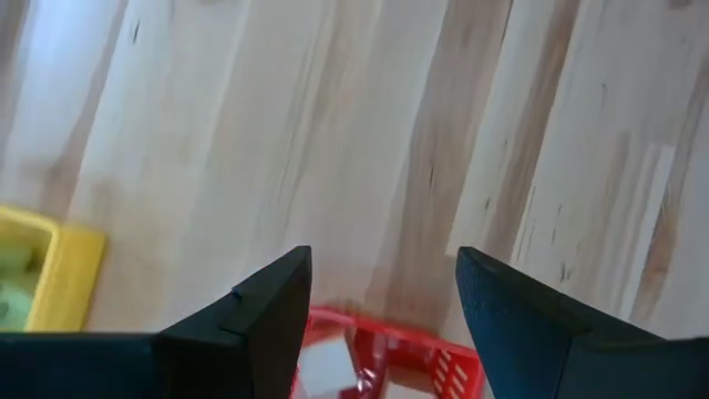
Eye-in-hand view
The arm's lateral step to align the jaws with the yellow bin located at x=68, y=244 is 18.2 centimeters to the left.
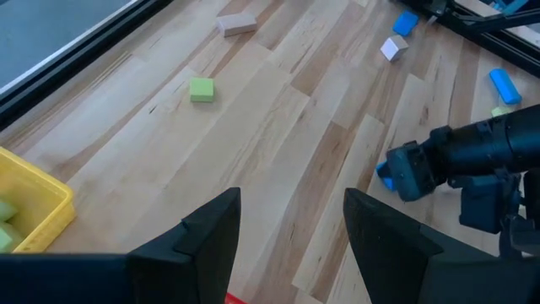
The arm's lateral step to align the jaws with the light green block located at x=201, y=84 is 10.8 centimeters to the left.
